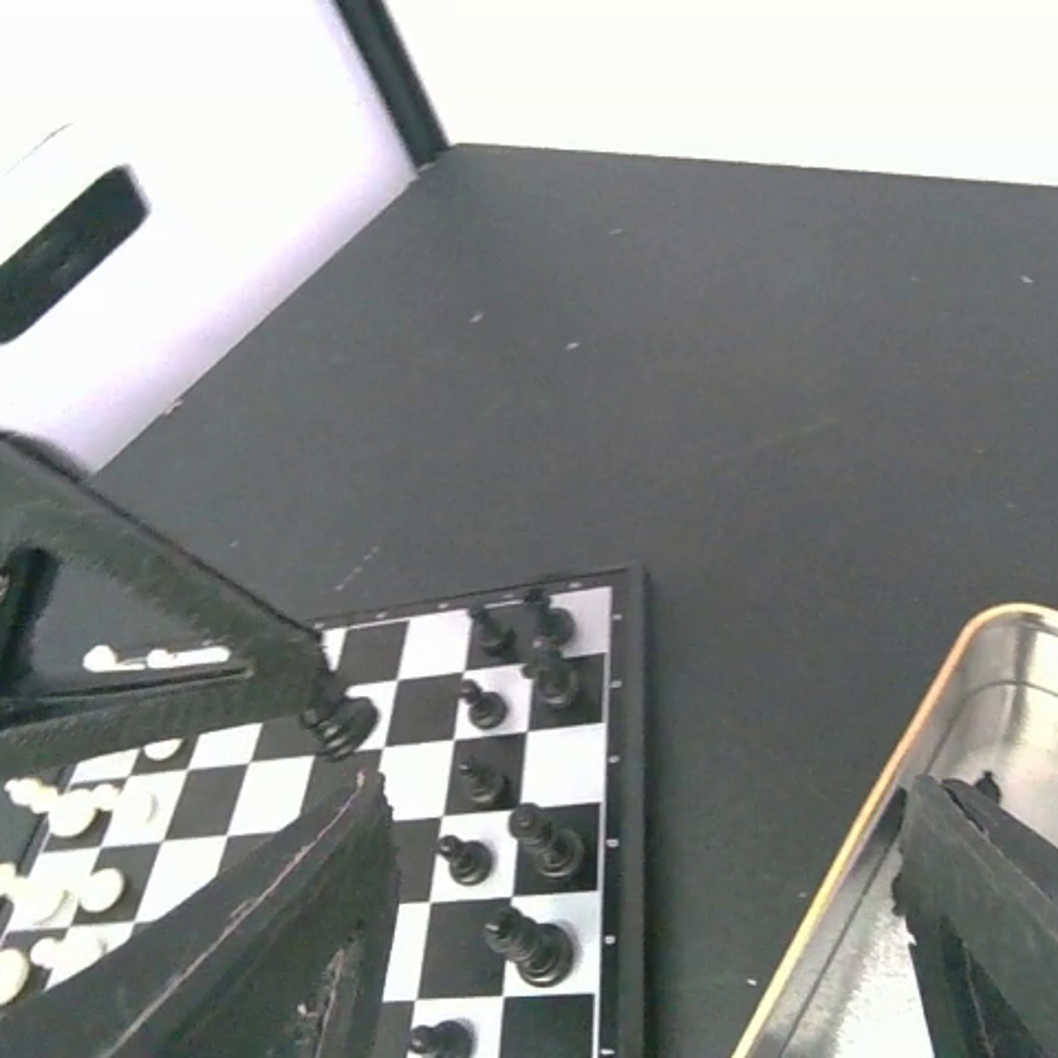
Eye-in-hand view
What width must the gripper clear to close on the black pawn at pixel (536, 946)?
Somewhere near 1.7 cm.
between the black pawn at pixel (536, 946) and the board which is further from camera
Probably the board.
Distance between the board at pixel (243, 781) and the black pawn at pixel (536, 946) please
It's about 16.7 cm.
